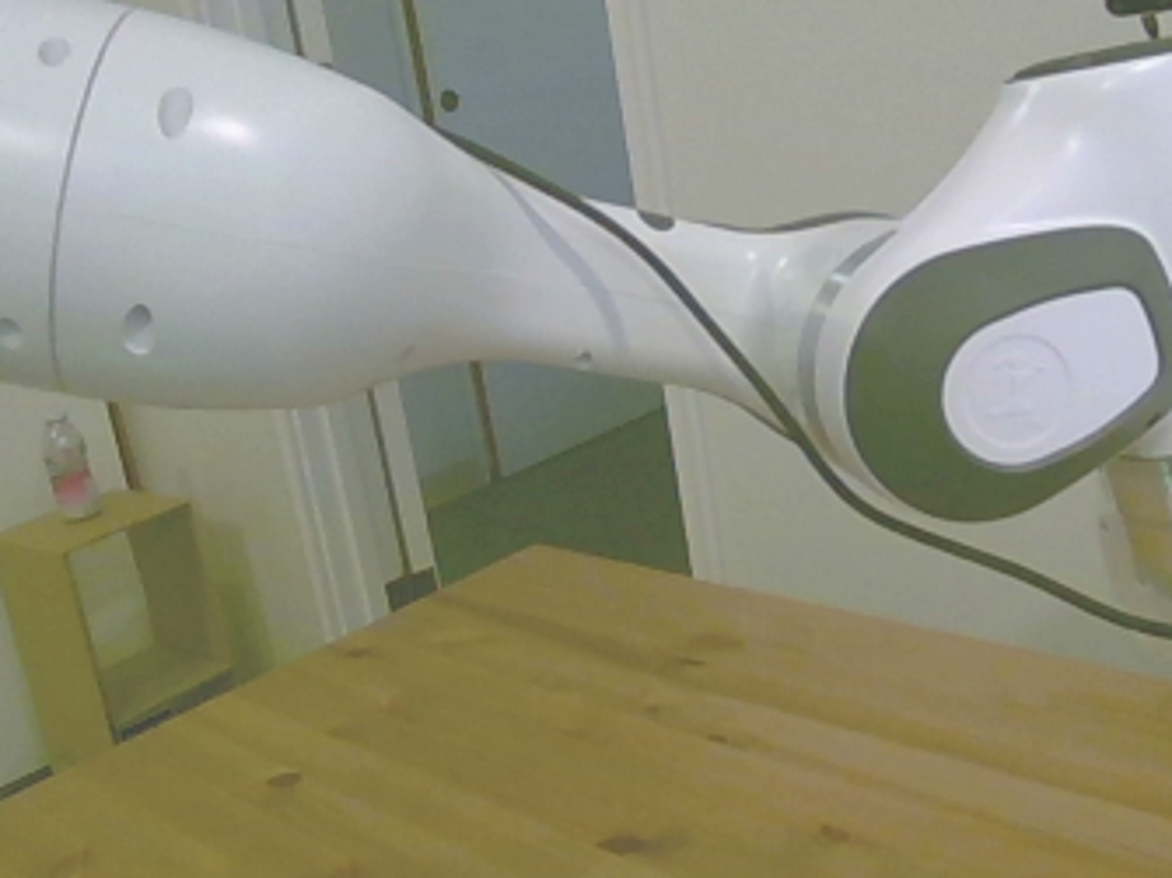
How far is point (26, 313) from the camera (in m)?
0.341
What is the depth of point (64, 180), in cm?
33.8
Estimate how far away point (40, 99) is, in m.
0.334
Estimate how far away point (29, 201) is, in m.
0.331
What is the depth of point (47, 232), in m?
0.333
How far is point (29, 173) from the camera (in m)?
0.331
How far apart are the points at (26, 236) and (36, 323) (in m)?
0.024
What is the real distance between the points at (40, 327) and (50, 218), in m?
0.030
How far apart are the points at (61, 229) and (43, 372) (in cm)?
4.1
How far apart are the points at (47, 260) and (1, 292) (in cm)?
1.5
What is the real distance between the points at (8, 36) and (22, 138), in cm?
2.9
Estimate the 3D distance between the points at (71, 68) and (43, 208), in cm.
3.7
